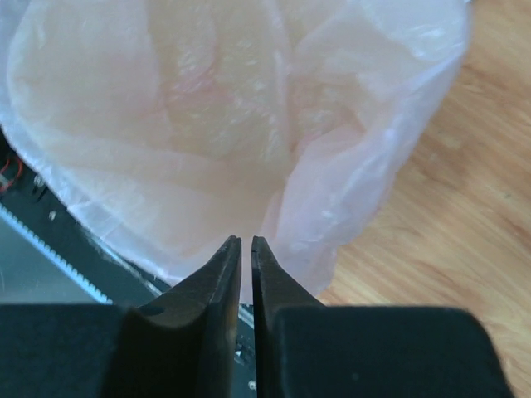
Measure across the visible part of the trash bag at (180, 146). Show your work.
Actual size ≈ 21.1 cm
Opposite edges: (13, 146), (413, 146)
Size in pixels = 413 - 13 = 400 px
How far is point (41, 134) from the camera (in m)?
0.203
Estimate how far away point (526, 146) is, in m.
0.394
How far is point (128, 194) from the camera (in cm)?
20.5
